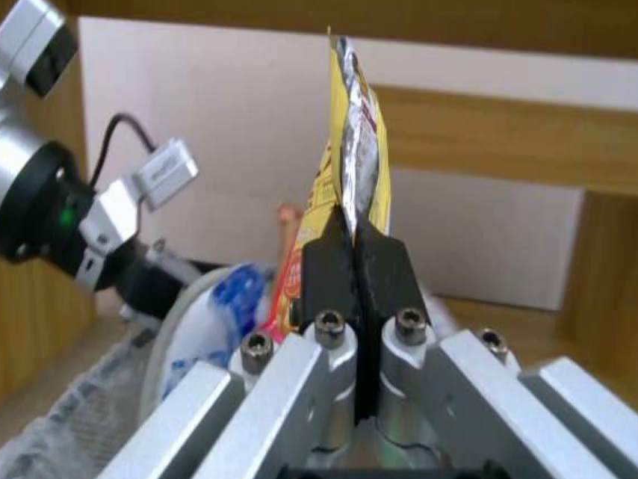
Operator: Kindly provide the distance between the spot at pixel [535, 214] and the spot at pixel [249, 207].
Options: 84 centimeters | 166 centimeters | 43 centimeters
Robot: 84 centimeters
Operator: depth from camera for the spot at pixel [249, 155]
Options: 110 centimeters | 196 centimeters
Robot: 110 centimeters
Operator: Which lies at the greater depth: the spot at pixel [265, 203] or the spot at pixel [571, 155]?
Options: the spot at pixel [571, 155] | the spot at pixel [265, 203]
Robot: the spot at pixel [265, 203]
